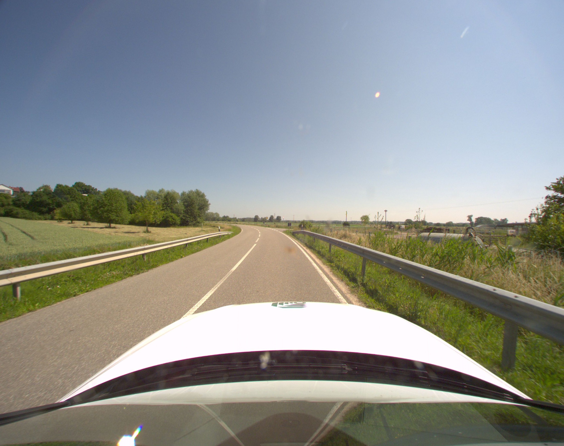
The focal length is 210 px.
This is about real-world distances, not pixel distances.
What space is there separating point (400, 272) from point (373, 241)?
21.3 ft

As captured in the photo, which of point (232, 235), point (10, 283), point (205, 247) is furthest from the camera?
point (232, 235)

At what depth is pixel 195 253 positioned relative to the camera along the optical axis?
11450mm

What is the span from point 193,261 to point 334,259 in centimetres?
593

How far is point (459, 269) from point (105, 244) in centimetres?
2121

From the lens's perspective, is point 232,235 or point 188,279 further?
point 232,235

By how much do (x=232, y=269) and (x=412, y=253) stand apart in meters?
6.17

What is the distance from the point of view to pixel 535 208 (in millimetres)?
16207

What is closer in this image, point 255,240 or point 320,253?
point 320,253

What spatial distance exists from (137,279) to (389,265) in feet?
22.5

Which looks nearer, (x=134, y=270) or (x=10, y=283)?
(x=10, y=283)

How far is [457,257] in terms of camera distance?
19.0 ft

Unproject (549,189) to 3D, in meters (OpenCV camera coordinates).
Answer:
(32.60, -3.91, 26.13)

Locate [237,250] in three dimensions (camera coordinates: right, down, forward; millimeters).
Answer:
(-2664, 1596, 11657)

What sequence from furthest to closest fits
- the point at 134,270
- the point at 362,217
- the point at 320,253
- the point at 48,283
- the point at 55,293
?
the point at 362,217, the point at 320,253, the point at 134,270, the point at 48,283, the point at 55,293

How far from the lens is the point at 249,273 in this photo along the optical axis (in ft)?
21.1

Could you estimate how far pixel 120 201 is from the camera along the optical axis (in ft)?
179

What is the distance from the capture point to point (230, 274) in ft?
21.0

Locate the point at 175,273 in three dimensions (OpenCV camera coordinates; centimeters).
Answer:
(-361, 165, 688)

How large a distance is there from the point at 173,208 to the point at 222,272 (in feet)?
240

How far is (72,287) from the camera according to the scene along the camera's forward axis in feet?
16.8

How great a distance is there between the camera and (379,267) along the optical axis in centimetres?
621

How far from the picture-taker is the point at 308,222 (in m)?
37.6
